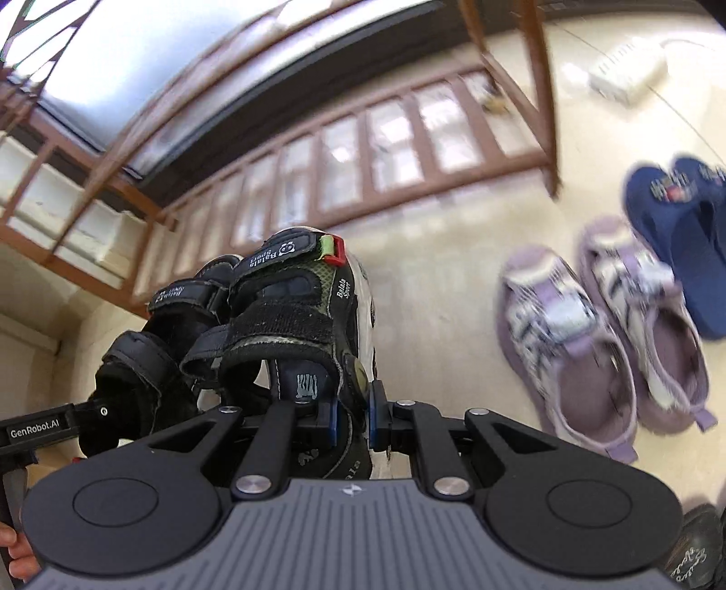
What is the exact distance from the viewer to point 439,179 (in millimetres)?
306

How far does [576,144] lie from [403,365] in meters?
0.330

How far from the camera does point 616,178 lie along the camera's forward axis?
26.8 cm

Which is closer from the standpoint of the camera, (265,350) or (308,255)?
(265,350)

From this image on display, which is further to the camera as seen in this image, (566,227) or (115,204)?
(115,204)

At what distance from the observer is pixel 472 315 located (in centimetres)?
29.6

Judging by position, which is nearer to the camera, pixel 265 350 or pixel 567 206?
pixel 265 350

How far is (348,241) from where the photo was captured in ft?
1.304

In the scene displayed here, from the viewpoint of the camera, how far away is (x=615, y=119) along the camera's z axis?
0.288 meters

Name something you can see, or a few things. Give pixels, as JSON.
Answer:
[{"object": "navy slipper", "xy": [681, 236]}, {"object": "white box", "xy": [629, 68]}]

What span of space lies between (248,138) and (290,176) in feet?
0.628

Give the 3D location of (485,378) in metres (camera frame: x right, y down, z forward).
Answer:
(0.109, 0.062, 0.270)

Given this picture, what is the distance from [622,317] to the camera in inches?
7.66

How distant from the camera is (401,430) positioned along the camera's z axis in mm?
92

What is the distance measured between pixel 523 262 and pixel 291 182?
38.4 cm

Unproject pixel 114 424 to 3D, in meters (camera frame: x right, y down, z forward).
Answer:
(-0.157, 0.076, 0.166)

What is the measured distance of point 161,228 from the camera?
61.1 cm

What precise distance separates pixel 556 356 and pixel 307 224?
0.284m
